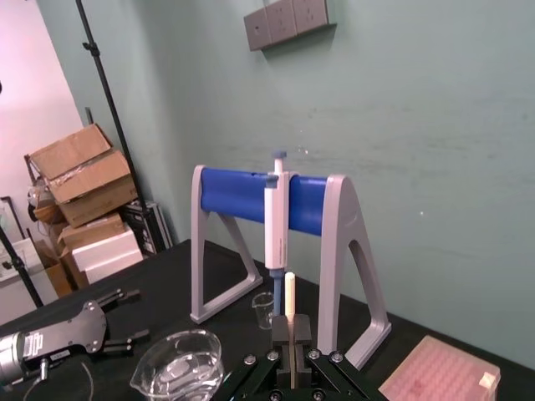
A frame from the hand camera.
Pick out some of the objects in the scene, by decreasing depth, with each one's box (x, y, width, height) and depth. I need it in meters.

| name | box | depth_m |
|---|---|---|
| brown cardboard box | [46, 263, 27, 34] | 2.025 |
| brown cardboard box | [59, 247, 30, 42] | 1.909 |
| brown cardboard box | [48, 150, 82, 54] | 1.763 |
| brown cardboard box | [58, 213, 67, 37] | 1.753 |
| brown cardboard box | [59, 174, 78, 53] | 1.746 |
| white box | [72, 225, 68, 47] | 1.715 |
| white box | [85, 249, 58, 35] | 1.707 |
| brown cardboard box | [30, 124, 81, 56] | 1.692 |
| white box | [0, 239, 58, 86] | 1.140 |
| black tripod pole | [0, 226, 43, 82] | 1.045 |
| gray wall socket | [244, 8, 28, 43] | 0.842 |
| small glass beaker | [252, 292, 22, 38] | 0.574 |
| small glass beaker | [130, 330, 93, 71] | 0.380 |
| blue and gray stand | [191, 165, 200, 203] | 0.368 |

